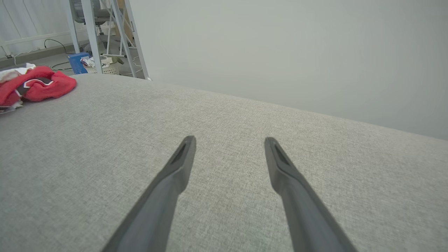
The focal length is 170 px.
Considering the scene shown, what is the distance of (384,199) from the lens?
0.14 metres

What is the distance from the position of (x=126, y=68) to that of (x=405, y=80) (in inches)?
66.20

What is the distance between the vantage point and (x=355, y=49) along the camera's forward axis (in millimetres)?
358

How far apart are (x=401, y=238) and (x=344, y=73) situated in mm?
377

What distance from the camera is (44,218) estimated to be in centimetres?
12.4

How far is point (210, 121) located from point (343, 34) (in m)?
0.35

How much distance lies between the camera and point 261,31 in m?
0.43

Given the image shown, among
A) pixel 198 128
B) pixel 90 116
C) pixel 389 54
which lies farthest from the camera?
pixel 389 54

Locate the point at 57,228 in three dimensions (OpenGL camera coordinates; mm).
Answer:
(-121, -75, -118)

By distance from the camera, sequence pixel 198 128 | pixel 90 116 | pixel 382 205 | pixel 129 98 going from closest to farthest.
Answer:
pixel 382 205
pixel 198 128
pixel 90 116
pixel 129 98

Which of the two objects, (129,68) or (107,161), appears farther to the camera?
(129,68)

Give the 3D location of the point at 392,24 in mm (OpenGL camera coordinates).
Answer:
(323, 191, -309)

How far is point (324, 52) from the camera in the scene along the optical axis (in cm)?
38.8

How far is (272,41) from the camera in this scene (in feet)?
1.41

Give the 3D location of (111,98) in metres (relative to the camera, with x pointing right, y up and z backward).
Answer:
(-0.193, 0.046, -0.294)

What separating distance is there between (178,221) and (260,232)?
58mm

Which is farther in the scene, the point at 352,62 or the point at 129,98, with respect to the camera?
the point at 352,62

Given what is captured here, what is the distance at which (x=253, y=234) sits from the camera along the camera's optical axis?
115 millimetres

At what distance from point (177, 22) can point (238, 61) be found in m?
0.23

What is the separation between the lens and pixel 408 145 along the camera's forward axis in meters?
0.20

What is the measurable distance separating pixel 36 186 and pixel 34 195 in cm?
1.2

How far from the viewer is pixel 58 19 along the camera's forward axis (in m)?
2.14

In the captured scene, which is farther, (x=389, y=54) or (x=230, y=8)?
(x=230, y=8)
